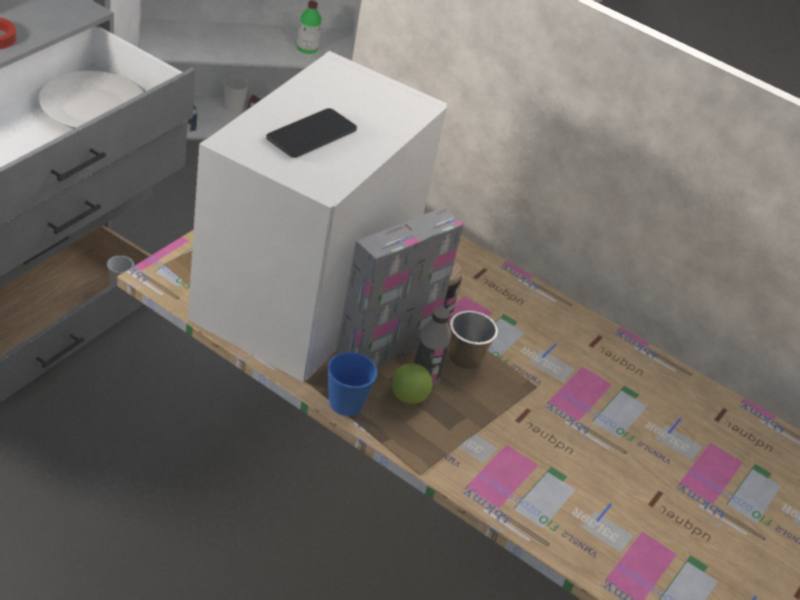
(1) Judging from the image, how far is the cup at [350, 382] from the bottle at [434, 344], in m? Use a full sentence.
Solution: In the real scene, the cup at [350, 382] and the bottle at [434, 344] are separated by 0.17 m, point to point.
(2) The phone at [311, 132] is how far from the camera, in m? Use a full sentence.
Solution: The image puts the phone at [311, 132] at a depth of 2.11 m.
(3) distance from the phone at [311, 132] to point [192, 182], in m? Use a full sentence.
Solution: The vector from the phone at [311, 132] to point [192, 182] has a length of 1.67 m.
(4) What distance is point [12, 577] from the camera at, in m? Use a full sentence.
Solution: The camera is separated from point [12, 577] by 2.61 m.
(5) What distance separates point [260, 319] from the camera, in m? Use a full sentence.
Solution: Seen from the camera, point [260, 319] lies at a depth of 2.20 m.
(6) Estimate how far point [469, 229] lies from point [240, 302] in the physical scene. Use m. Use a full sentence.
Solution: Measured in 3D, the distance from point [240, 302] to point [469, 229] is 0.72 m.
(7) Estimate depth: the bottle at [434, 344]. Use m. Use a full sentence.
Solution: The camera sees the bottle at [434, 344] at a depth of 2.21 m.
